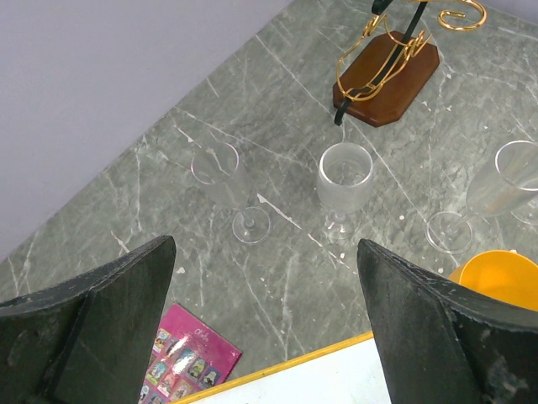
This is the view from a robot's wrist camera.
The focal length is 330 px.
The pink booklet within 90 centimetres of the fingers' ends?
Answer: yes
